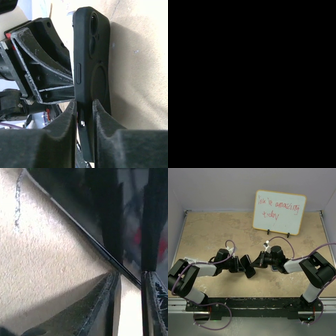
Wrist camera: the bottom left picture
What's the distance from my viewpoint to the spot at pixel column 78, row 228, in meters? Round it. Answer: The spot at pixel column 78, row 228 appears at a camera distance of 0.12 m.
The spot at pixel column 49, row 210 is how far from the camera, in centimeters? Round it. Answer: The estimated depth of the spot at pixel column 49, row 210 from the camera is 12 cm.
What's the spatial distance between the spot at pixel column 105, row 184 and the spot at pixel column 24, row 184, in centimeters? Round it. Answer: Straight-line distance, the spot at pixel column 105, row 184 to the spot at pixel column 24, row 184: 3 cm.
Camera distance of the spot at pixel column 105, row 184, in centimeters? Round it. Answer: The camera is separated from the spot at pixel column 105, row 184 by 10 cm.
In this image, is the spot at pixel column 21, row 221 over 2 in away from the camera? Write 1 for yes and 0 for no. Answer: 1
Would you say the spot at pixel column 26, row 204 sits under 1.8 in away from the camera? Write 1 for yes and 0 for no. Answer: 0
